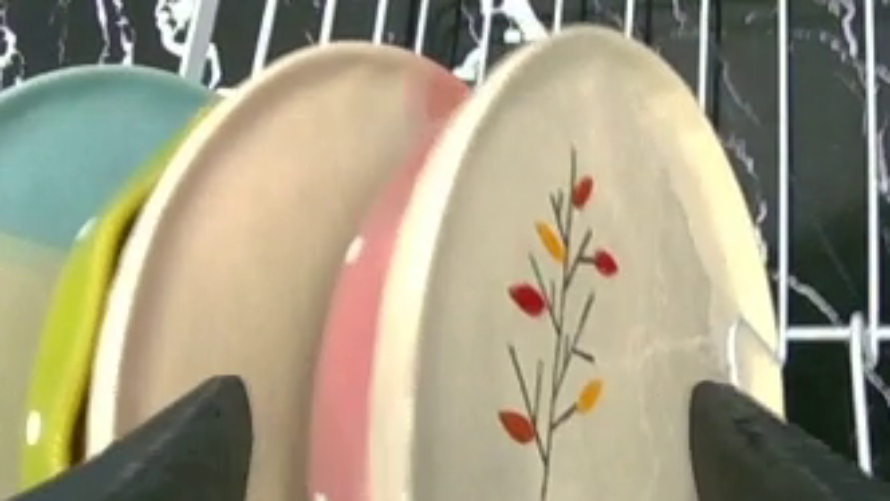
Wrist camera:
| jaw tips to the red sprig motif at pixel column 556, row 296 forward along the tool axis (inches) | 2.7 |
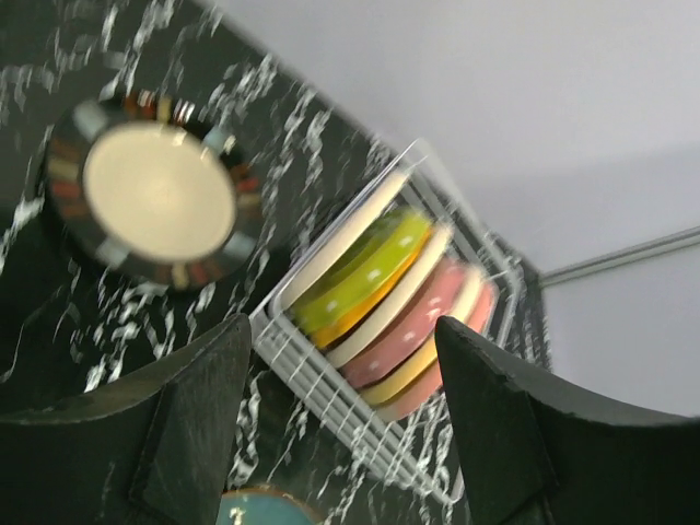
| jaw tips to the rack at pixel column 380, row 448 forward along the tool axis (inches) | 3.6 |
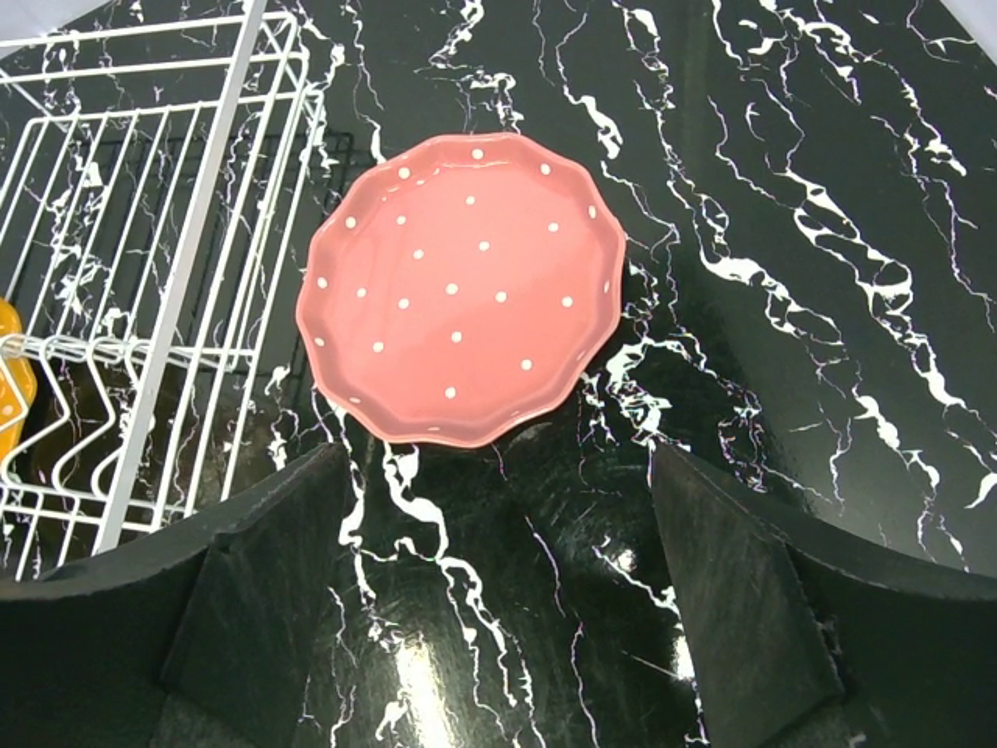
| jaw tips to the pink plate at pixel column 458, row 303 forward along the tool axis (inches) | 7.4 |
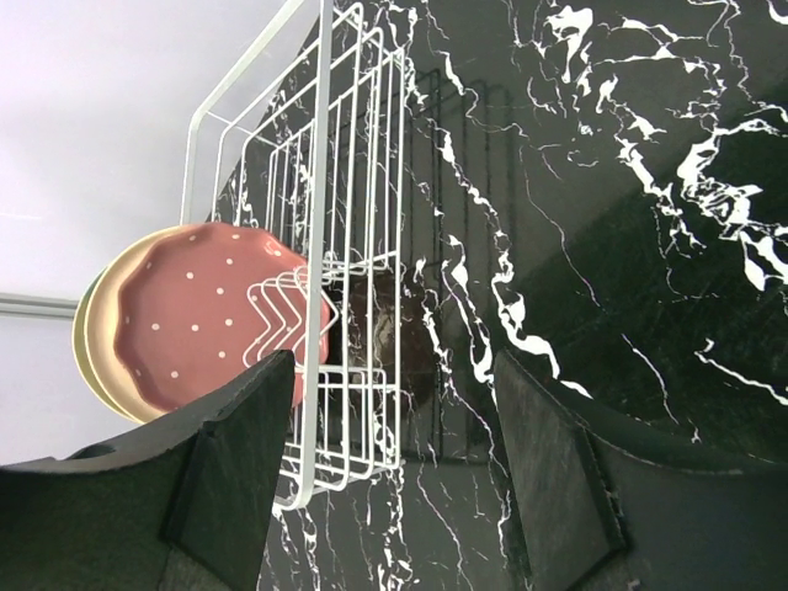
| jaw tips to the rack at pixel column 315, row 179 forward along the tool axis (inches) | 8.1 |
